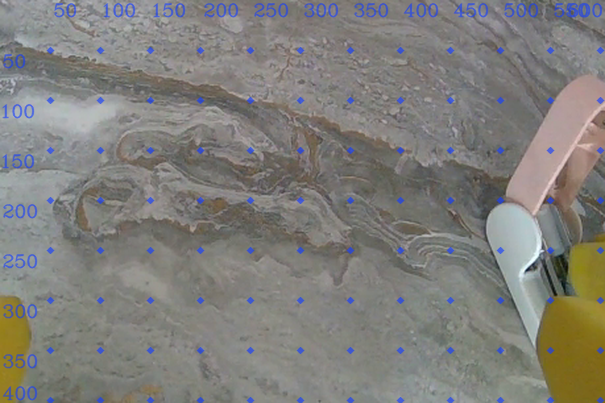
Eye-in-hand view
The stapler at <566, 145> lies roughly 15 cm from the fingertips.
